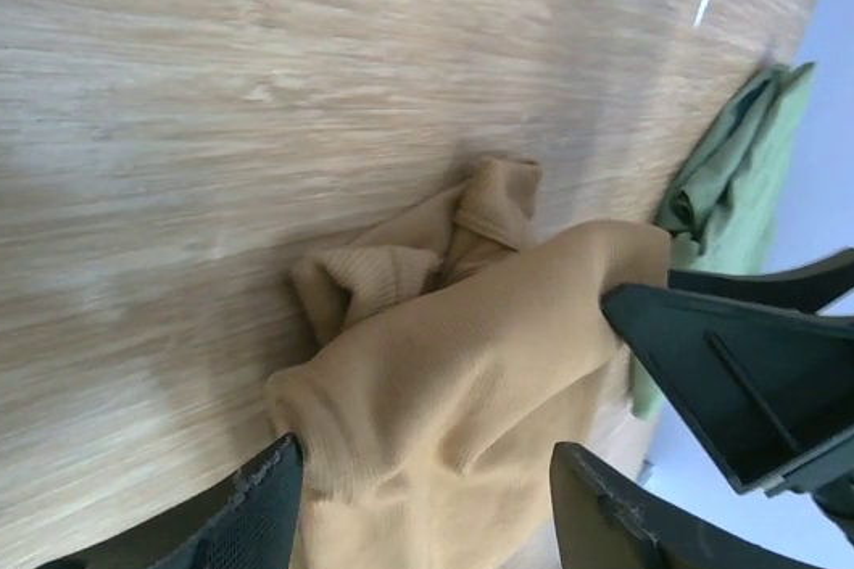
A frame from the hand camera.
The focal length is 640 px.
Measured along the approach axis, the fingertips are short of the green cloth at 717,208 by 26.3 cm.
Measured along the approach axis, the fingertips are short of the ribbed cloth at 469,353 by 3.0 cm.
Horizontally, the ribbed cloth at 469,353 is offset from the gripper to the right.
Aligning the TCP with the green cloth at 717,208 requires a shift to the right.
